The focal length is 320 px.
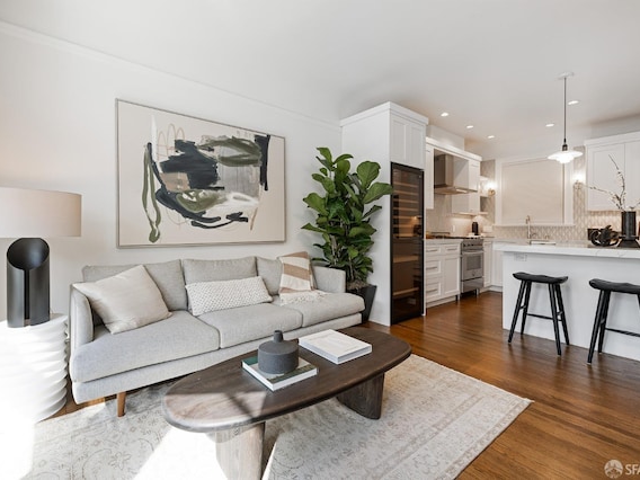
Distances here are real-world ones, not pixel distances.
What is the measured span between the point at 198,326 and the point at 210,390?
96 cm

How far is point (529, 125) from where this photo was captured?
515cm

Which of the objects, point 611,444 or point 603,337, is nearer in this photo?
point 611,444

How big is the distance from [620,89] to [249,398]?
208 inches

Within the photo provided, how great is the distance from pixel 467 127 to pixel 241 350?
4919mm

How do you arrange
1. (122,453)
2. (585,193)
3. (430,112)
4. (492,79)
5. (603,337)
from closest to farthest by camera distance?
(122,453) → (603,337) → (492,79) → (430,112) → (585,193)

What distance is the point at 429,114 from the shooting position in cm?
460

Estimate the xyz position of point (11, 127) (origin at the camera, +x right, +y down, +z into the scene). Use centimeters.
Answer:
(-220, -80, 228)

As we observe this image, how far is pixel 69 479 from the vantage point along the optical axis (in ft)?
4.75

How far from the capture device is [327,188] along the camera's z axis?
12.1 ft

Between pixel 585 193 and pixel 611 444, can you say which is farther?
pixel 585 193

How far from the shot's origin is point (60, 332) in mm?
2005

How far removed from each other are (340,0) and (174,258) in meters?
2.56

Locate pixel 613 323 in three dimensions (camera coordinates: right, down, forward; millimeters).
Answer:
(2665, 760, 2905)

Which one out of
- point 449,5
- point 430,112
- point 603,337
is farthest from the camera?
point 430,112

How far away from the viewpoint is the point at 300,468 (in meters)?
1.52

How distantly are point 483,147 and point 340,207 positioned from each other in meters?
4.38

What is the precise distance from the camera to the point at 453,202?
235 inches

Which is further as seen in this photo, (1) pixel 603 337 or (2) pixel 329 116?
(2) pixel 329 116

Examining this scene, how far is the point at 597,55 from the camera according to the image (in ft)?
10.2

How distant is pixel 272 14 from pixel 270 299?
2.35 meters

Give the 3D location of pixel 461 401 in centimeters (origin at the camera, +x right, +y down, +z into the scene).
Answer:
(93, 106, 211)

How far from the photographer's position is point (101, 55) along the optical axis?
2606 mm
